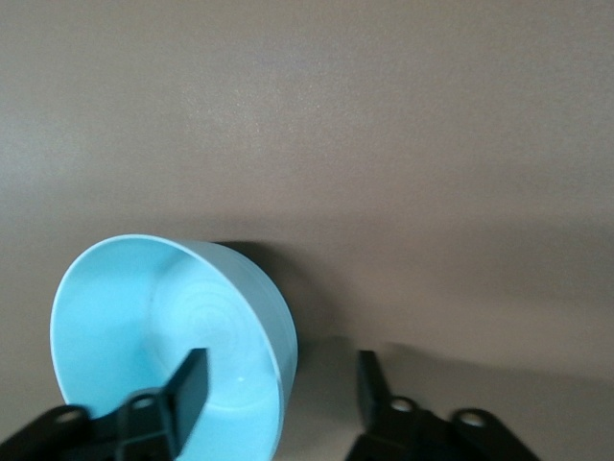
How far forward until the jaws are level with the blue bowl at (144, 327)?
About 4.6 cm.
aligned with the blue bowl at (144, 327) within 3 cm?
No.
